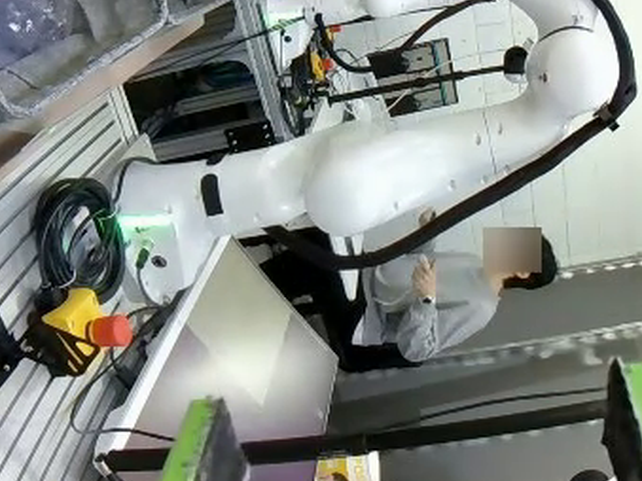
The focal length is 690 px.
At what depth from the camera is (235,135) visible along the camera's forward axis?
7.126ft

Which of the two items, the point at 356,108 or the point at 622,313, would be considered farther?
the point at 622,313

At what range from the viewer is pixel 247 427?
1.045 metres

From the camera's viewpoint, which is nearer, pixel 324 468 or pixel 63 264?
pixel 63 264

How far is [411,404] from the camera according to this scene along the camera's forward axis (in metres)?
3.554

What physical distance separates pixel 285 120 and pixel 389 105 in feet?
3.580

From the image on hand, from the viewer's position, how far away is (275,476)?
1.028 meters

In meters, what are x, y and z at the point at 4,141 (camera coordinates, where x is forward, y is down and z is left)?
(0.531, -0.080, 0.267)

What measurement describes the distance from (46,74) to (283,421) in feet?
2.488

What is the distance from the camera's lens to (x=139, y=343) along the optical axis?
973mm

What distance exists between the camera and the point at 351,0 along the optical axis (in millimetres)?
2002

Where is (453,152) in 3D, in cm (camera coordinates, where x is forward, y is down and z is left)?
(84.0, -11.0, -16.5)

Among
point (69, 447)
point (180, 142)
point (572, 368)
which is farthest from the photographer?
point (572, 368)

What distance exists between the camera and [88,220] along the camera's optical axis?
2.831 feet

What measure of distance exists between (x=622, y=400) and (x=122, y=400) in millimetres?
879

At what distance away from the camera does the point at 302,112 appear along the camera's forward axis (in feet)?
7.250

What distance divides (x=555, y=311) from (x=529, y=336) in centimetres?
28.4

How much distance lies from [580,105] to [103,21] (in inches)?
21.93

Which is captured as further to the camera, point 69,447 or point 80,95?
point 69,447

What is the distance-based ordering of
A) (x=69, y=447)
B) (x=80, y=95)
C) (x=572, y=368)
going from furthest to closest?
1. (x=572, y=368)
2. (x=69, y=447)
3. (x=80, y=95)

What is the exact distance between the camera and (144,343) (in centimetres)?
98.8

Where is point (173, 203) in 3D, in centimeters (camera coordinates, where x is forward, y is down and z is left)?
(93.9, -5.0, 20.6)

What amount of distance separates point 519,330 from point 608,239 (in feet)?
2.841
